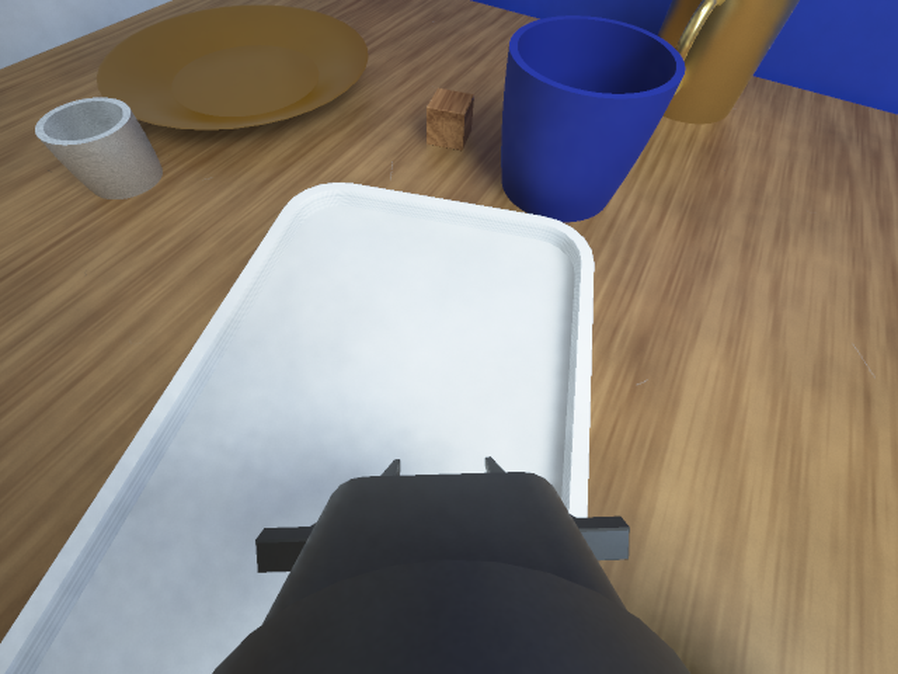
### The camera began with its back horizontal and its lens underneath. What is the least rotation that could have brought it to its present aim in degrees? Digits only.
32

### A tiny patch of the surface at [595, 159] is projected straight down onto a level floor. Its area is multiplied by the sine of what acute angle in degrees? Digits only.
5

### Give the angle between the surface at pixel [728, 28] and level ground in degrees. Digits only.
90

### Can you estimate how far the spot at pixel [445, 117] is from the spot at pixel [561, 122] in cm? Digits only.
11.8

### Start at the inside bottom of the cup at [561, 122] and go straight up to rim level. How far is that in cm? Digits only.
8.7

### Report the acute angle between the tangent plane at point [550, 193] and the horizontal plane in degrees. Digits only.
82

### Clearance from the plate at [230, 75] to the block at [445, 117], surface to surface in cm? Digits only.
7.2

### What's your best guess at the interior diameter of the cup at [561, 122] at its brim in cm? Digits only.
9.0

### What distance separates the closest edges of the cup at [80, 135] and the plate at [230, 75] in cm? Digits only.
1.2

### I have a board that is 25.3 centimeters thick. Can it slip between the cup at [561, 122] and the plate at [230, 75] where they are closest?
No.

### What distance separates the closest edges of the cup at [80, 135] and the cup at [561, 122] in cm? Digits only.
24.2

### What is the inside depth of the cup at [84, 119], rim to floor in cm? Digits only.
3.8

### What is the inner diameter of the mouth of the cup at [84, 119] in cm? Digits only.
4.5

